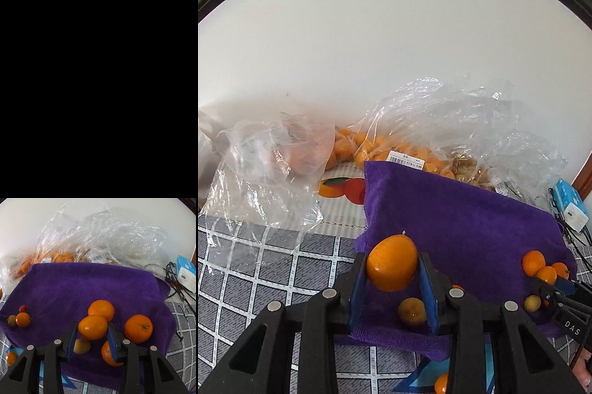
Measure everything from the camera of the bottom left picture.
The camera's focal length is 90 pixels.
**Question:** Which one is closer to the lens, point x=59, y=296 or the mandarin at x=92, y=327, in this image?
**Answer:** The mandarin at x=92, y=327

**Question:** Which one is closer to the lens, the yellow-green fruit at x=81, y=346 or the small orange at x=23, y=319, in this image?
**Answer:** The yellow-green fruit

**Question:** Which one is closer to the lens, point x=55, y=324 or point x=162, y=257, in this image?
**Answer:** Point x=55, y=324

**Question:** Which one is closer to the lens, point x=113, y=320 or point x=55, y=250, in this image?
**Answer:** Point x=113, y=320

**Question:** How far is point x=76, y=291 from me, looking through this camera?
**Answer:** ~19.5 cm

**Question:** dist the small orange at x=23, y=319 to the yellow-green fruit at x=81, y=346?
**Answer:** ~12.3 cm

**Question:** Is the gap between the camera and point x=89, y=305 smaller than 12 cm?
**Answer:** No

